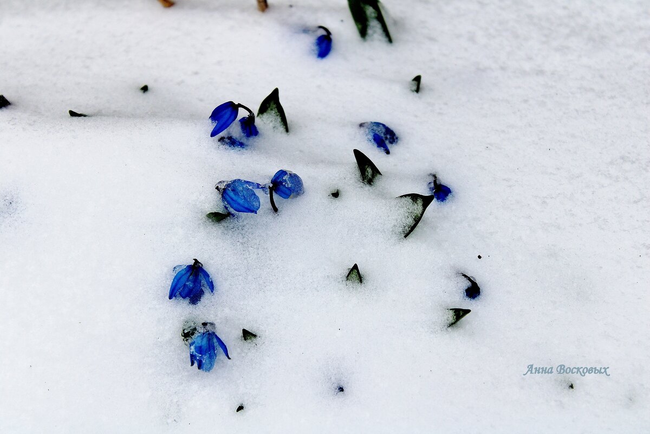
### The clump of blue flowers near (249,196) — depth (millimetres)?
That's 321 millimetres.

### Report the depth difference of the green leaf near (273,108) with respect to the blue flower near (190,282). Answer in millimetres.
Roughly 46 millimetres farther from the camera.

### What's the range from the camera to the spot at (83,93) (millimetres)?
I'd say 379 millimetres.

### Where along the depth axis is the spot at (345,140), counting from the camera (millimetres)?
It's roughly 362 millimetres from the lens.

